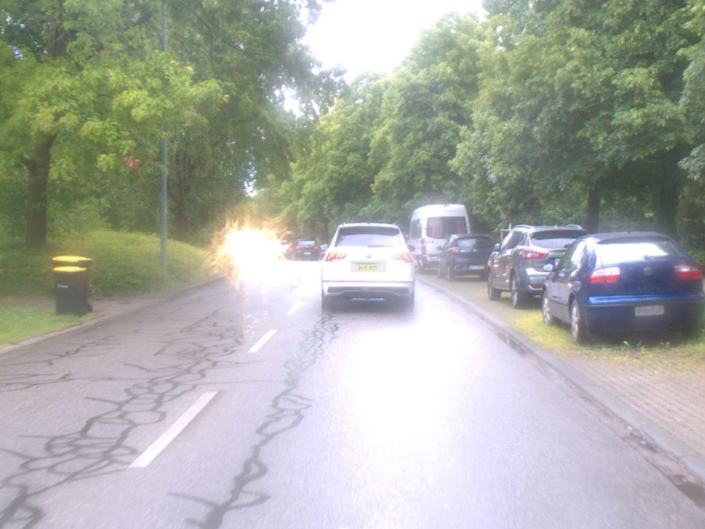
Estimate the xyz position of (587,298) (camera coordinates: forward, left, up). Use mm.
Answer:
(12428, -3025, -423)

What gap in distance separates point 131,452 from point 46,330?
9412mm

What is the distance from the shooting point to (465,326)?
1567 cm

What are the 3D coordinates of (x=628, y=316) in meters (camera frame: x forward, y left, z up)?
(12.23, -3.50, -0.63)

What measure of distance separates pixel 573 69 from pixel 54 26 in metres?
13.6

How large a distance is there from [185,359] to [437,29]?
5165cm

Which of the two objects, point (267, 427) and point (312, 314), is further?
point (312, 314)

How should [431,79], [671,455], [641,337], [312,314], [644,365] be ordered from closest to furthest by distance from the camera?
[671,455]
[644,365]
[641,337]
[312,314]
[431,79]

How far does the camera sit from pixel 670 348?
39.8 ft

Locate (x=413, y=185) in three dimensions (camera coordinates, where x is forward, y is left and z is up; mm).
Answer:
(62245, -3888, 4839)

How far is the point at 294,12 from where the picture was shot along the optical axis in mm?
21402

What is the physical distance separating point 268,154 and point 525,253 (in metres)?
24.0

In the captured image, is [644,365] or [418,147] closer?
[644,365]

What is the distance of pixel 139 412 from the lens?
328 inches

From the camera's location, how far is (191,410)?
8326 mm

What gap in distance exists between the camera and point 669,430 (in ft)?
23.9

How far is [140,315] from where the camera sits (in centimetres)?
2011

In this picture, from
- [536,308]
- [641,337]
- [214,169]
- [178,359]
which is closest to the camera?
[178,359]

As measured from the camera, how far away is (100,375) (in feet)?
35.5

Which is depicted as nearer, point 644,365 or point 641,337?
point 644,365

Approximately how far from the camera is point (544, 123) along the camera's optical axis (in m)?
27.1

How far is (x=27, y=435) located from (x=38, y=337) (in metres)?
7.61

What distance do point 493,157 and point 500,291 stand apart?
754 centimetres
